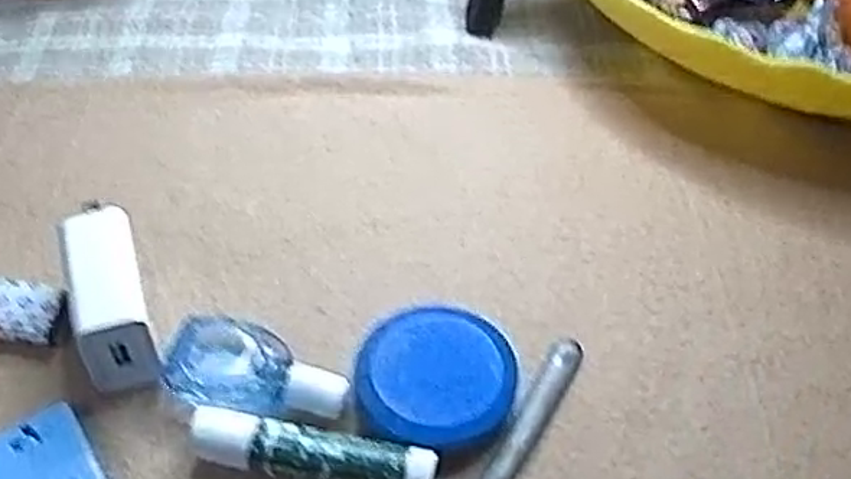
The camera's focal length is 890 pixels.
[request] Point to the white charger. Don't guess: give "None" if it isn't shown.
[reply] 106,299
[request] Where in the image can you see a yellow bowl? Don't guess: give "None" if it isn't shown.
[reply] 812,72
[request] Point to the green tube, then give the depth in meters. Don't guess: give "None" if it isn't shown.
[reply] 316,459, 0.243 m
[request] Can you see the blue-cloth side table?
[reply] no
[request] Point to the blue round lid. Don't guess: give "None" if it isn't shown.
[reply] 433,377
